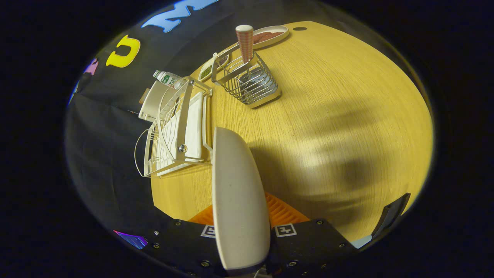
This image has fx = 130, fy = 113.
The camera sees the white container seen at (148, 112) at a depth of 372 millimetres.
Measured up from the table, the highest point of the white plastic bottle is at 188 millimetres.
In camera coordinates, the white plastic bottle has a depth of 349 millimetres.
